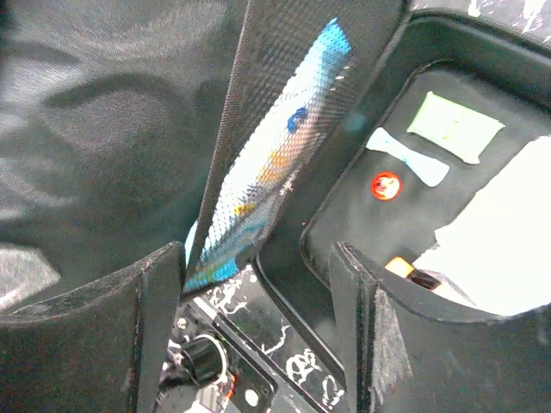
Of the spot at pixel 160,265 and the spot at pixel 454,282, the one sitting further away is the spot at pixel 454,282.
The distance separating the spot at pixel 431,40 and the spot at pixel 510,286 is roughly 0.186 metres.
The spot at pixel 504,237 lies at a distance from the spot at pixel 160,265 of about 0.245 metres.
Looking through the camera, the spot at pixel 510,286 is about 0.235 metres away.
